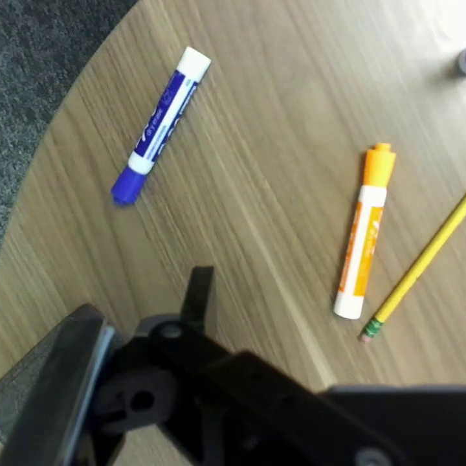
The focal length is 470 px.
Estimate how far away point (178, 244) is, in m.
0.358
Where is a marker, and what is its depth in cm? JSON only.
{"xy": [193, 63], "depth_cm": 31.9}
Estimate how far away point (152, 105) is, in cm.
34.3
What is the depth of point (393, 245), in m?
0.331
